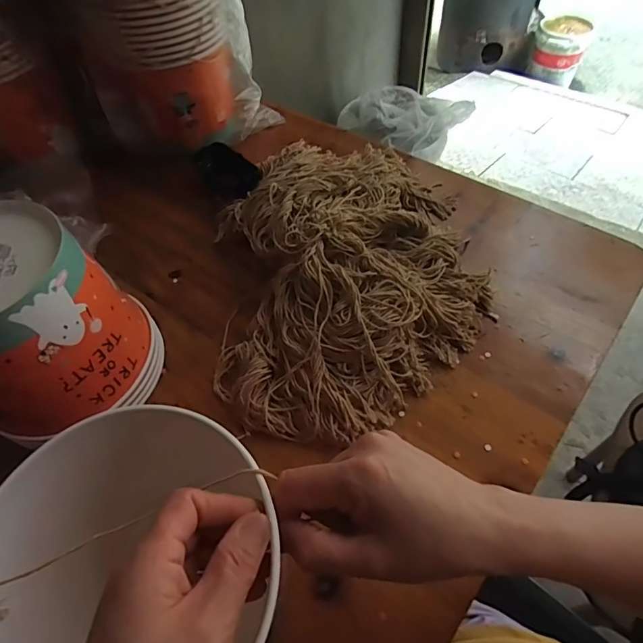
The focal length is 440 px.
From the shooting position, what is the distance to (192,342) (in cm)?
45.4

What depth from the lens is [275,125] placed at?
663mm

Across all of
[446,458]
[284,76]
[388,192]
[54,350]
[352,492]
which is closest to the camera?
[352,492]

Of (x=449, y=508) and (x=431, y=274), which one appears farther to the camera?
(x=431, y=274)

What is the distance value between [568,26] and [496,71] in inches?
13.32

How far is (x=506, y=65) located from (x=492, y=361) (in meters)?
2.54

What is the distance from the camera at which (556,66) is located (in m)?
2.21

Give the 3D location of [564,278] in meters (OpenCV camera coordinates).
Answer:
(0.256, -0.045, 0.465)

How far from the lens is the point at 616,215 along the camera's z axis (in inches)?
60.91

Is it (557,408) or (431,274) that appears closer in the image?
(557,408)

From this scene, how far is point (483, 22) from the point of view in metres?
2.24

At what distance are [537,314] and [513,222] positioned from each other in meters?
0.13

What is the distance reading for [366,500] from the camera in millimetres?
216

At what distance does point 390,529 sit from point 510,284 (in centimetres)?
33.1

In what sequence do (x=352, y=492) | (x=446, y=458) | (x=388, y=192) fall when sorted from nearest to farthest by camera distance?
(x=352, y=492) < (x=446, y=458) < (x=388, y=192)

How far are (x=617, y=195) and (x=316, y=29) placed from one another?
4.263 ft

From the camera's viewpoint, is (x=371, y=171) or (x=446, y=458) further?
(x=371, y=171)

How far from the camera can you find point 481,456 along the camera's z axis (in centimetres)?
37.2

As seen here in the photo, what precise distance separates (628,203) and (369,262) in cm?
165.3

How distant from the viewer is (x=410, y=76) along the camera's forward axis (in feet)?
4.53

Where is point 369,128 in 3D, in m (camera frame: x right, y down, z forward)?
(0.121, -0.491, 1.125)

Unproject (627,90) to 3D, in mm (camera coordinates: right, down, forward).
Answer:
(1539, -1163, 2222)

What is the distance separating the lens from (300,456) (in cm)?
37.6
